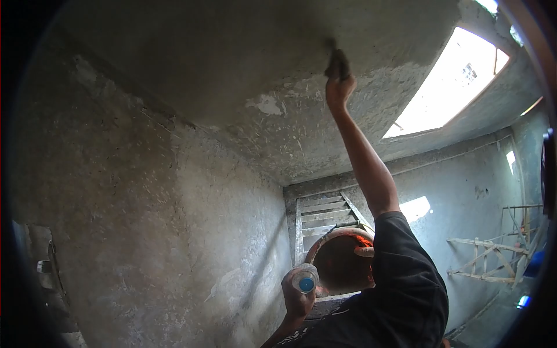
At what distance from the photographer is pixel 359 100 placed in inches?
25.51

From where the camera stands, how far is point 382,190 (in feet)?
1.093

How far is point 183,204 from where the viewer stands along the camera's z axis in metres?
0.493

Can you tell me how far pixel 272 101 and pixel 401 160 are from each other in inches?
83.57

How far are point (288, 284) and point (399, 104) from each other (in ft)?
2.940

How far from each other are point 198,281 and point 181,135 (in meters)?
0.492

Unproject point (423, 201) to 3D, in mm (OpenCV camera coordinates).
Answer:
(1974, 387, 1882)

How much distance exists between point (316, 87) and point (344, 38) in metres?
0.221

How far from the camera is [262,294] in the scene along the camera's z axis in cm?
93.4

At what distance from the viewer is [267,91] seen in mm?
539

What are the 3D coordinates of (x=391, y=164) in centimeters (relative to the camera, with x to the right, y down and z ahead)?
(142.0, -12.3, 198.5)

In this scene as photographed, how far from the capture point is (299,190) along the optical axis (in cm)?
221.7

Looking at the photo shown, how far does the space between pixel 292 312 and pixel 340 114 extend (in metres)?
0.513

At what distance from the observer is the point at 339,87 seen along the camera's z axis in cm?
35.1

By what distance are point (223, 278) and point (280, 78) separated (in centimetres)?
75.7

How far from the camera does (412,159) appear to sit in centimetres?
194.5

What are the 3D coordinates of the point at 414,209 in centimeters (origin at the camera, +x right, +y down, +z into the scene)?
(183.9, 49.8, 192.3)

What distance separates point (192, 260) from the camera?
0.468 meters
